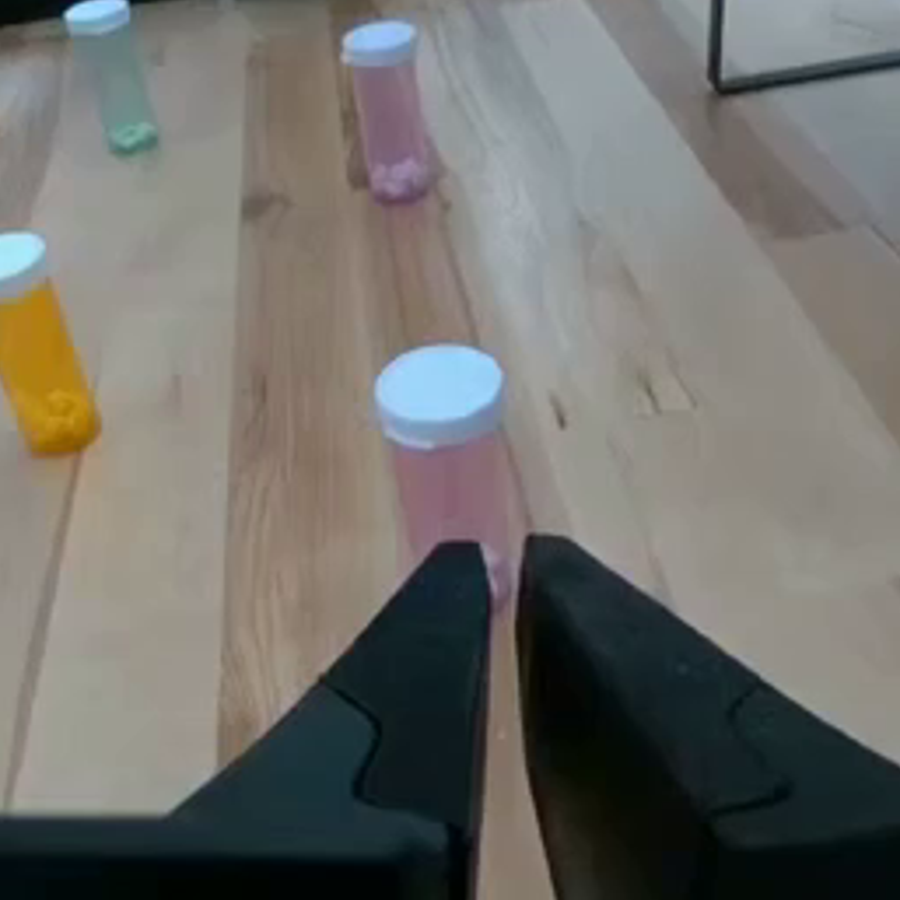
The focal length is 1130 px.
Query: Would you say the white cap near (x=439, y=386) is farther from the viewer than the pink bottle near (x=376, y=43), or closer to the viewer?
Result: closer
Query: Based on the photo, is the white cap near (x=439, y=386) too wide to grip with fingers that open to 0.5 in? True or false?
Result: True
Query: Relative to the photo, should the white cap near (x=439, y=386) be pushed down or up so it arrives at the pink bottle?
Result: up
